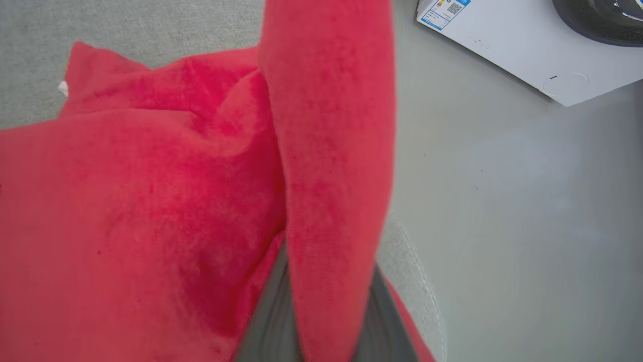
distance from camera to pixel column 204, row 35?

Approx. 16.7 cm

Estimate the depth separation of pixel column 250, row 17 relative to pixel column 150, row 32.

Approx. 3.1 cm

What's the range from the camera to pixel column 251, row 26?

Approx. 18.3 cm

Depth to pixel column 55, row 26, please.

Approx. 13.7 cm

